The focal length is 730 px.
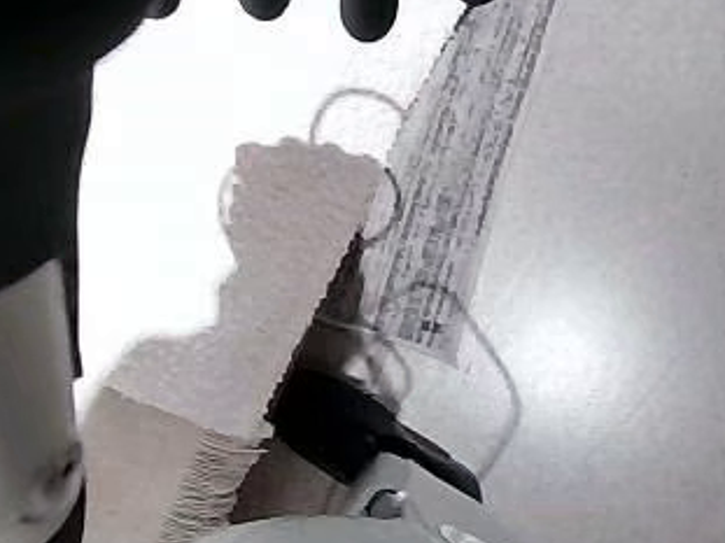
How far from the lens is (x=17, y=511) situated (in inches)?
3.22

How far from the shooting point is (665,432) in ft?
2.009

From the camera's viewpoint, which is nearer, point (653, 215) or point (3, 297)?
point (3, 297)

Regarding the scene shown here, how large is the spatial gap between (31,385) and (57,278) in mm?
12

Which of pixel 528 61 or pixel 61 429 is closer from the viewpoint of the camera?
pixel 61 429

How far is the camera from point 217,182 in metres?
0.496

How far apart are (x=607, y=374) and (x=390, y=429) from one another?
17.5 cm

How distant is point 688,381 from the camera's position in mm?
610

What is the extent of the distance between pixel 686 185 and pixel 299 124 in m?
0.309

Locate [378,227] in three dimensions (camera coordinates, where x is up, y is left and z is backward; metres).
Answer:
(0.036, -0.012, -0.600)

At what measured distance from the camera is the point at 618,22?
59.0 cm

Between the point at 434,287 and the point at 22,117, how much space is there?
55.5cm

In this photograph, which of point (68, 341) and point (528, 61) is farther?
point (528, 61)

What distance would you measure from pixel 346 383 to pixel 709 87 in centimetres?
36.4

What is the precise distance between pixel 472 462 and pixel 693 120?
1.043 feet

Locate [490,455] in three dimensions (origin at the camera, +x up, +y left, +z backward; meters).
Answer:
(-0.144, -0.099, -0.617)

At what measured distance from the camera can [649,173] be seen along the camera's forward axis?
59.9 cm

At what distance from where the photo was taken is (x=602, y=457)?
24.20 inches

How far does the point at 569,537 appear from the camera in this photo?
0.618 meters

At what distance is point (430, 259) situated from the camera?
0.603 meters

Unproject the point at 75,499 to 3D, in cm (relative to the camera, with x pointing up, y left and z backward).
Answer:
(-2.9, 3.6, -9.2)
